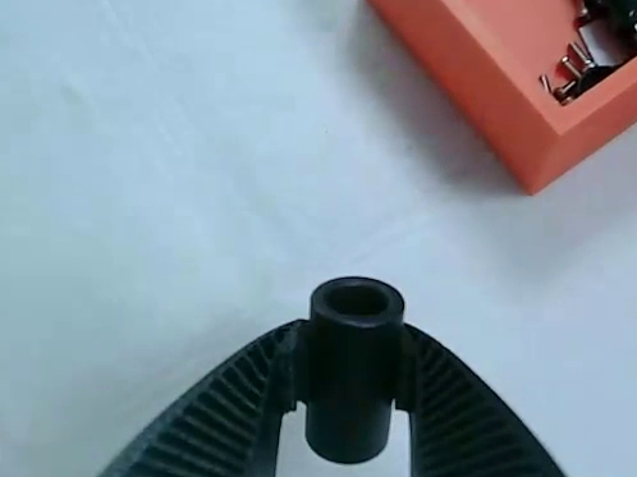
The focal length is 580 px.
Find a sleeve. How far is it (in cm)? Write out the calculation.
Pixel: (354, 390)
Opposite edges: (343, 463), (362, 278)
Size in the image = sqrt((362 - 343)^2 + (463 - 278)^2) = 186 px
True size ≈ 4.3 cm
Distance from the camera = focal length * true size / size in the image = 580 * 4.3 / 186 = 13.4 cm
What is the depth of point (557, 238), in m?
0.186
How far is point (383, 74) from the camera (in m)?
0.207
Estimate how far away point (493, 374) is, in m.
0.181
